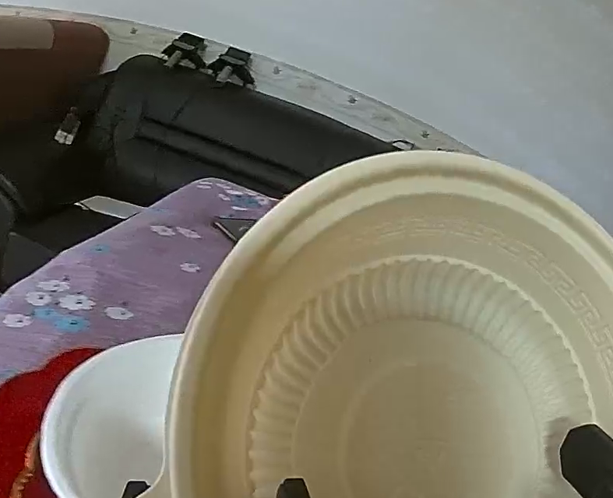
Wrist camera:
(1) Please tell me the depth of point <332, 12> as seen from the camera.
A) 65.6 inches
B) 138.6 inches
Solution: A)
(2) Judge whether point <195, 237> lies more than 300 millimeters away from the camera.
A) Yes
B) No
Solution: A)
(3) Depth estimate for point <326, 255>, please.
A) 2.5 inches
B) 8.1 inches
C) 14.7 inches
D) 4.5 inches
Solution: D)
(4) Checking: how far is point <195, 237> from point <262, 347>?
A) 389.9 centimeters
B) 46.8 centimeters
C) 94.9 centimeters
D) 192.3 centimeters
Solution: B)
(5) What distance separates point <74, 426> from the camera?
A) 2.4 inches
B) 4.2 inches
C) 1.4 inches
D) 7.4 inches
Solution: D)
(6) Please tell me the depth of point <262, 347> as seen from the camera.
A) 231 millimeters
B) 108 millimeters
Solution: B)
